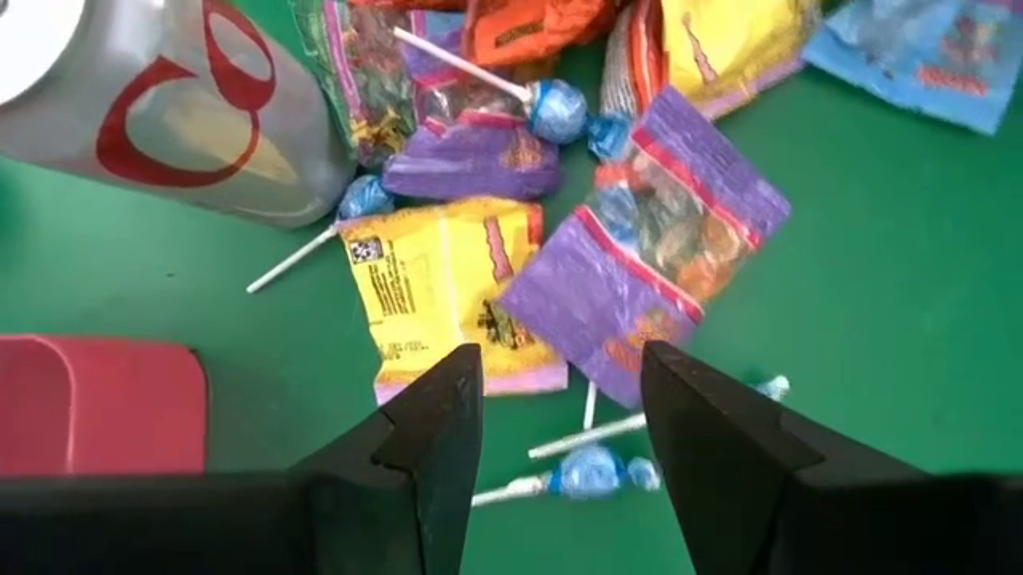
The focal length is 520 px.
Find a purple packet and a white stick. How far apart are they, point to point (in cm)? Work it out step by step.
Purple packet: pixel (683, 210), depth: about 18.6 cm
White stick: pixel (409, 39), depth: about 18.1 cm
Gap across the image: about 11.4 cm
Depth gap = 18.6 - 18.1 = 0.5 cm
Total distance = sqrt(gap across the image^2 + depth gap^2) = sqrt(11.4^2 + 0.5^2) = 11.4 cm
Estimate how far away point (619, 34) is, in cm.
18.8
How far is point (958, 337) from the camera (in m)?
0.186
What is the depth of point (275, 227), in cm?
21.6
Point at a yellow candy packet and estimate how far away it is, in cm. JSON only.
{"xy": [732, 39], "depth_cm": 17.3}
